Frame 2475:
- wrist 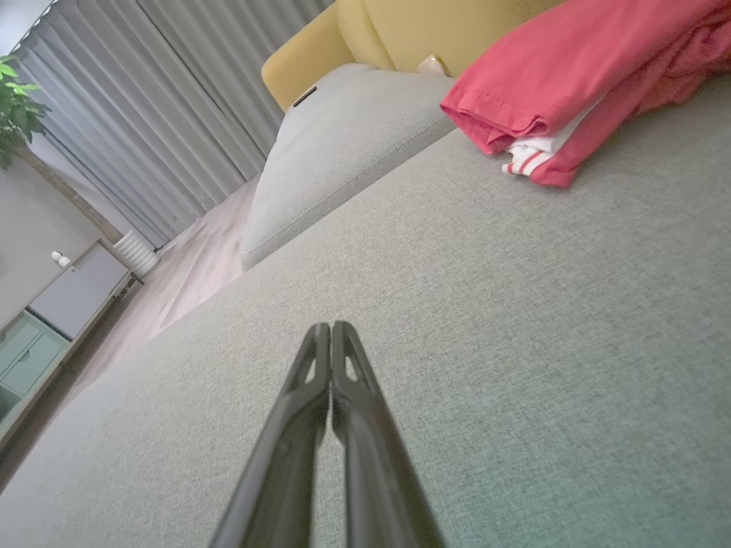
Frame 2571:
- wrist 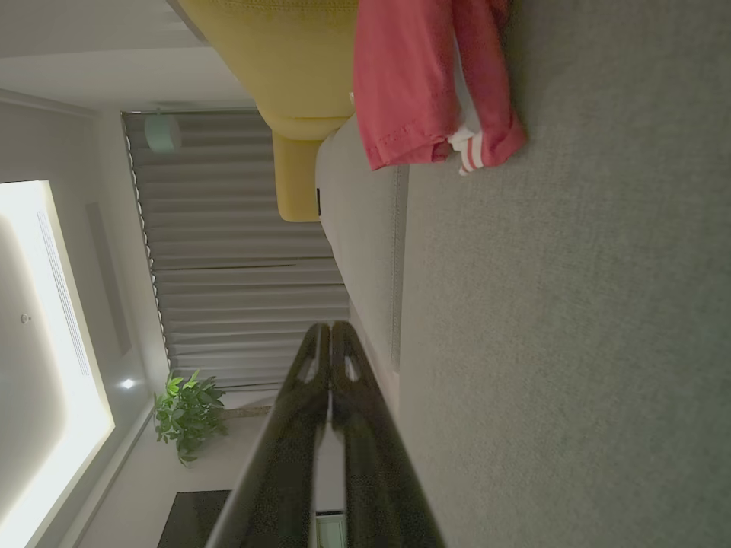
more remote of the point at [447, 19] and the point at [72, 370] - The point at [72, 370]
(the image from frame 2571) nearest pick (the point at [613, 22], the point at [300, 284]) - The point at [613, 22]
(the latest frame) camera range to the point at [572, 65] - 0.16 m
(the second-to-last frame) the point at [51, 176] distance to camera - 2.91 m
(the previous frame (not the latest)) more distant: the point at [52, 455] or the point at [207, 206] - The point at [207, 206]
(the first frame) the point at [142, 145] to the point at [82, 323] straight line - 2.05 m
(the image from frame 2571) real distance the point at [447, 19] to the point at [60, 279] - 3.40 m
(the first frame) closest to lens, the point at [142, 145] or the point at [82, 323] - The point at [82, 323]
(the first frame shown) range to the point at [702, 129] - 0.22 m
